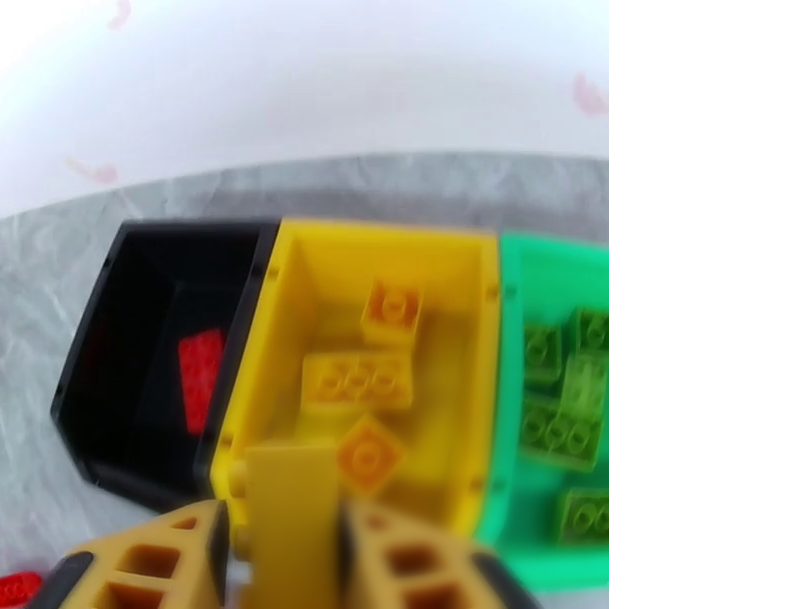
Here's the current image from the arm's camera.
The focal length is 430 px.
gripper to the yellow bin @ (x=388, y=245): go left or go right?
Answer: right
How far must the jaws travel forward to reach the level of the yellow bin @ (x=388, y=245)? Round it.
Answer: around 0.15 m
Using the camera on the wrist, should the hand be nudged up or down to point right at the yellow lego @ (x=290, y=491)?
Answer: up
